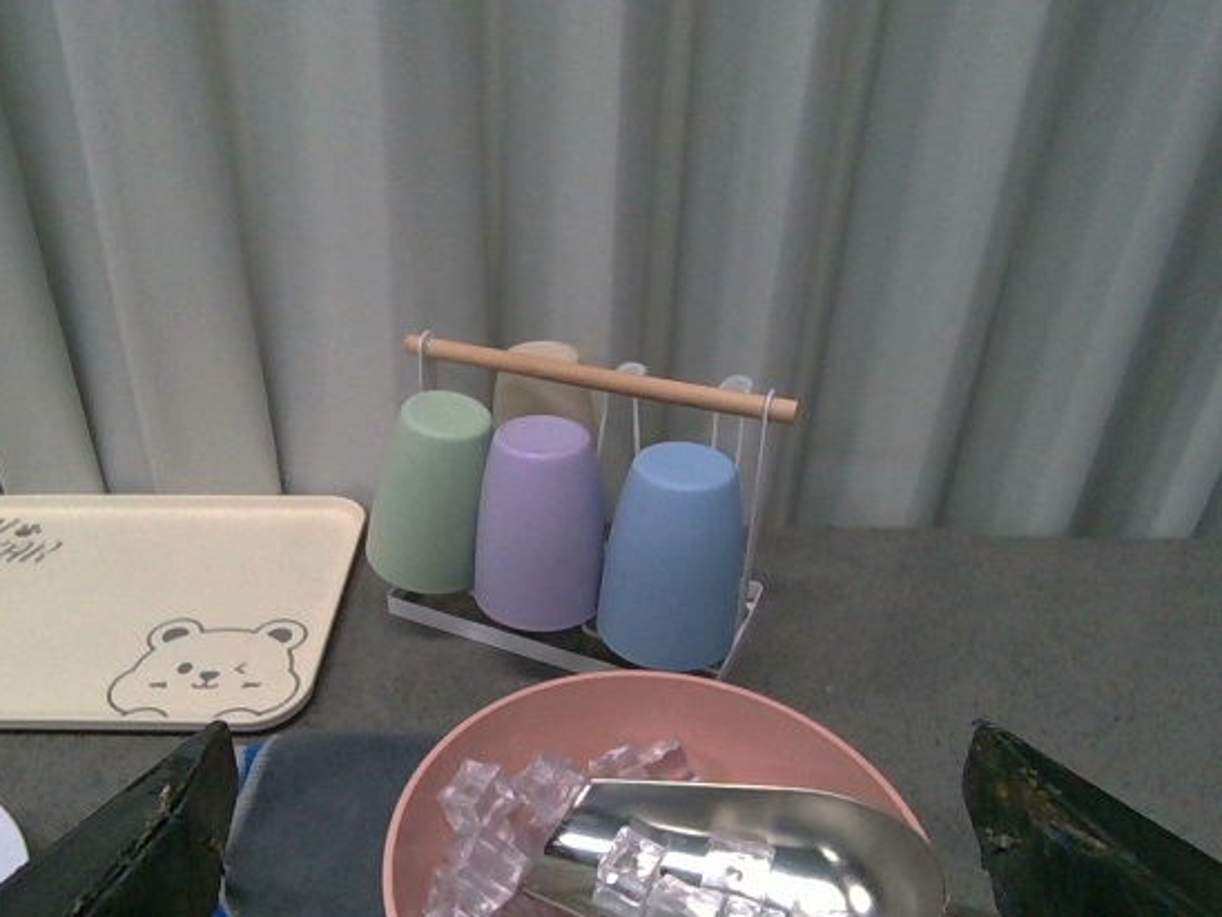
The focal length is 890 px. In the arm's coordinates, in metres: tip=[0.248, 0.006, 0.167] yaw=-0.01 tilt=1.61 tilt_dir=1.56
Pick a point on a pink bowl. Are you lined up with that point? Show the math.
Pink bowl: pixel (743, 737)
Where the gripper would land if lowered vertically: below the image
Offset right in the image ≈ 0.090 m
Offset up in the image ≈ 0.234 m
Image right, in the arm's axes = (cos(yaw), sin(yaw)) = (cos(-0.01), sin(-0.01)) = (1.000, -0.010)
Image up, in the arm's axes = (-sin(yaw), cos(yaw)) = (0.010, 1.000)
Move = offset right × image right + offset up × image up = 0.090 × (1.000, -0.010) + 0.234 × (0.010, 1.000) = (0.092, 0.233) m
Goal = tip + move = (0.248, 0.006) + (0.092, 0.233) = (0.340, 0.239) m
Distance to move = √(0.092² + 0.233²) = 0.251 m
Lined up (within 0.02 m)? 0.251 ≥ 0.02, so no
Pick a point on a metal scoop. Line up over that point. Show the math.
Metal scoop: pixel (852, 857)
Where the gripper would land if lowered vertically: below the image
Offset right in the image ≈ 0.108 m
Offset up in the image ≈ 0.148 m
Image right, in the arm's axes = (cos(yaw), sin(yaw)) = (cos(-0.01), sin(-0.01)) = (1.000, -0.010)
Image up, in the arm's axes = (-sin(yaw), cos(yaw)) = (0.010, 1.000)
Move = offset right × image right + offset up × image up = 0.108 × (1.000, -0.010) + 0.148 × (0.010, 1.000) = (0.109, 0.147) m
Goal = tip + move = (0.248, 0.006) + (0.109, 0.147) = (0.357, 0.153) m
Distance to move = √(0.109² + 0.147²) = 0.183 m
Lined up before moving (within 0.02 m)? 0.183 ≥ 0.02, so no
